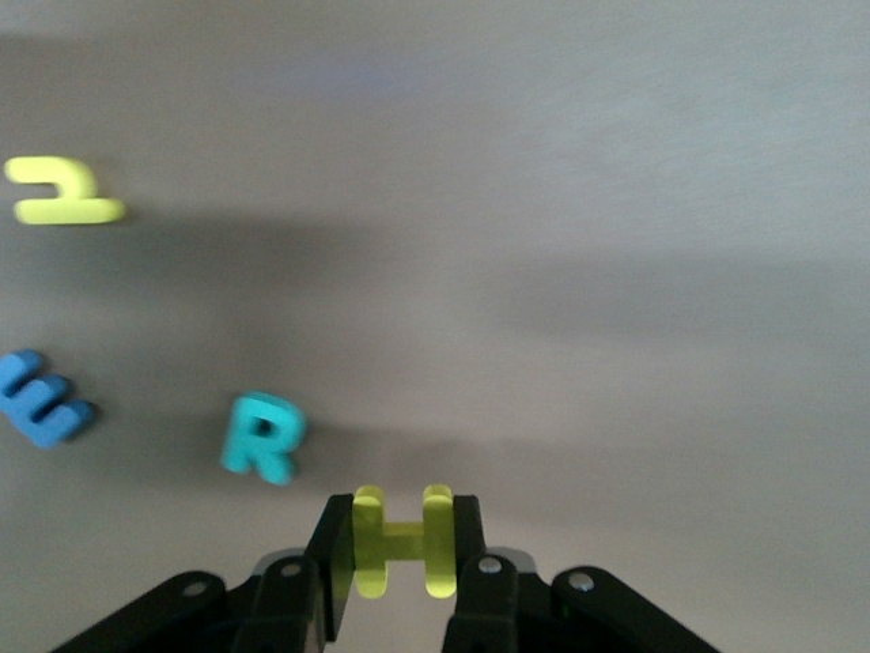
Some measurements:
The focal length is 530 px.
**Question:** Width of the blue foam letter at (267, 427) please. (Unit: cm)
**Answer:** ~2.8 cm.

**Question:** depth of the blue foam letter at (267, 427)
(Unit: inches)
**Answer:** ~8.3 in.

